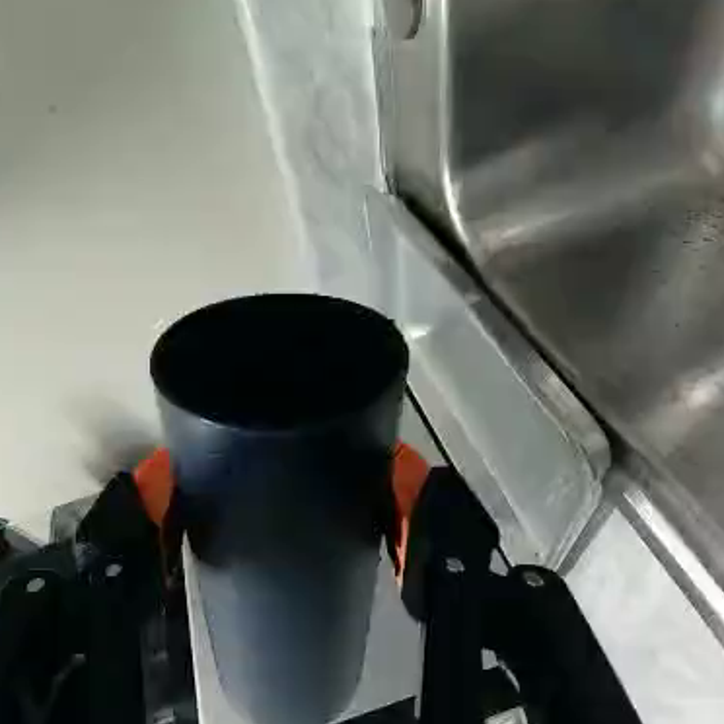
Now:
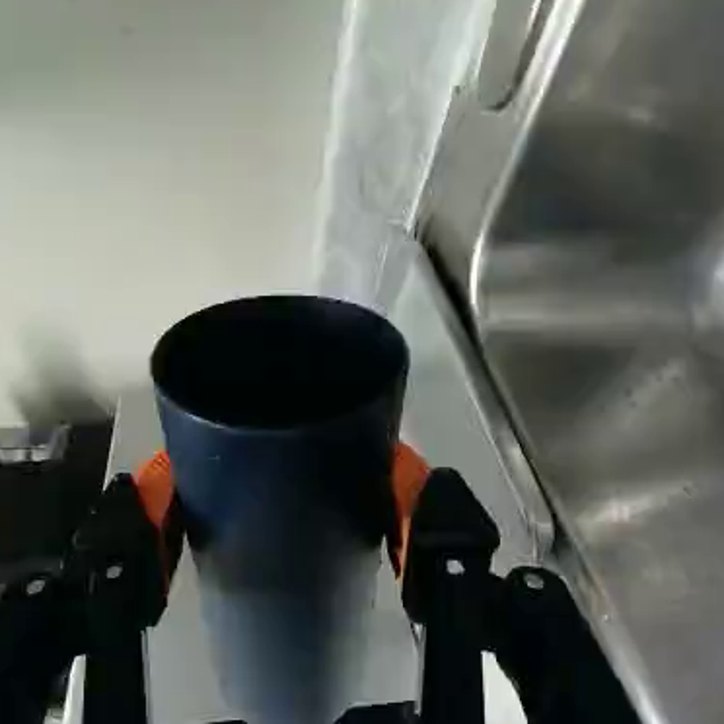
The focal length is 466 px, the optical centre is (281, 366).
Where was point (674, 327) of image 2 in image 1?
[688, 182]
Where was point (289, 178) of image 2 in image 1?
[249, 181]
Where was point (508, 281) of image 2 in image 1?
[490, 198]
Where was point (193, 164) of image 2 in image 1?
[157, 203]
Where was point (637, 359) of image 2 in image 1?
[658, 229]
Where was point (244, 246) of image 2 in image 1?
[233, 260]
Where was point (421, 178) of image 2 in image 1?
[374, 131]
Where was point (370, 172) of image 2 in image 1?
[323, 145]
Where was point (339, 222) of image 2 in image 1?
[312, 205]
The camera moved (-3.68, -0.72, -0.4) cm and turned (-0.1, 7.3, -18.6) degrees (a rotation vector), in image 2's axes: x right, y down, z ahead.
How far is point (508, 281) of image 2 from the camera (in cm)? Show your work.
Match in image 1: (490, 198)
Lens distortion: small
With the camera's turn undone = (490, 198) rotated by (0.1, -7.3, 18.6) degrees = (463, 268)
Shift in x = 463 - 508 = -45 px
Pixels from centre = 463 - 281 = 182 px
Depth = (focal length × move right - pixels from centre × move ahead) / shift = (466 × (-3.68) - 182 × (-0.4)) / (-45) = (-1714.88 - (-72.8)) / (-45) = -1642.08 / (-45) = 36.5 cm
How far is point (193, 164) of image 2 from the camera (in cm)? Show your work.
Match in image 1: (157, 203)
Lens distortion: small
With the camera's turn undone = (157, 203) rotated by (0.1, -7.3, 18.6) degrees = (154, 154)
Shift in x = 154 - 193 = -39 px
Pixels from centre = 154 - 281 = -127 px
Depth = (focal length × move right - pixels from centre × move ahead) / shift = (466 × (-3.68) - (-127) × (-0.4)) / (-39) = (-1714.88 - 50.8) / (-39) = -1765.68 / (-39) = 45.3 cm
